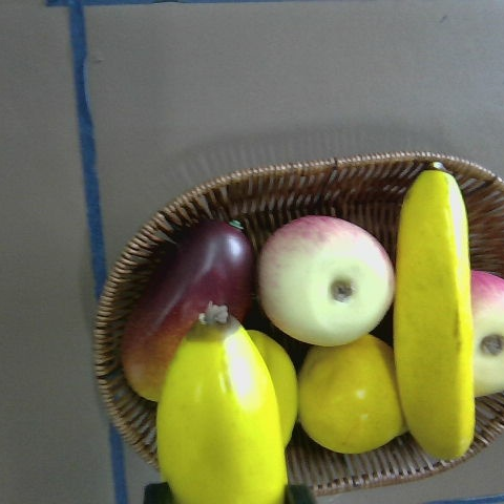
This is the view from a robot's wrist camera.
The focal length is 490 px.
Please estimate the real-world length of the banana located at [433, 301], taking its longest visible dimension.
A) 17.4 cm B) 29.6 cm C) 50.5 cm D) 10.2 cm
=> A) 17.4 cm
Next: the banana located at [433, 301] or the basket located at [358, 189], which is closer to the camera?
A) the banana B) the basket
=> A) the banana
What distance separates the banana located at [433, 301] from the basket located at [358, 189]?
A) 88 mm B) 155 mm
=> A) 88 mm
